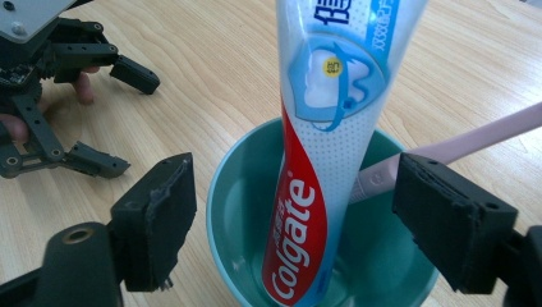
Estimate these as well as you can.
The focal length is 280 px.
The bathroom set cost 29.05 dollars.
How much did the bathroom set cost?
The bathroom set cost 29.05 dollars.
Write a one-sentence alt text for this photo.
A robot gripper's view of toiletries standing in a cup on a wooden table.
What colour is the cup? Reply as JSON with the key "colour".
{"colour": "teal"}
Is the pale pink toothbrush located at (x=448, y=145) at a shallower depth than pixel (x=472, y=161)? Write 1 for yes and 0 for no.
1
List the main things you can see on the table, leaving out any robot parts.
Toothpaste tube, cup, toothbrush
